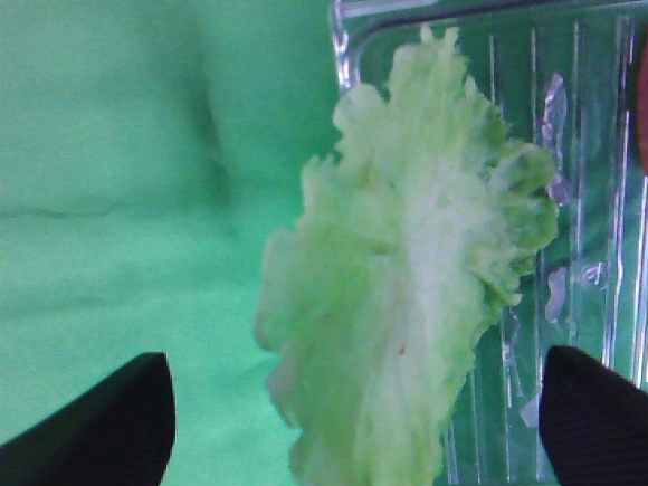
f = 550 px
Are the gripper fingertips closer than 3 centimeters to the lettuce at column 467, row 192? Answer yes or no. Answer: no
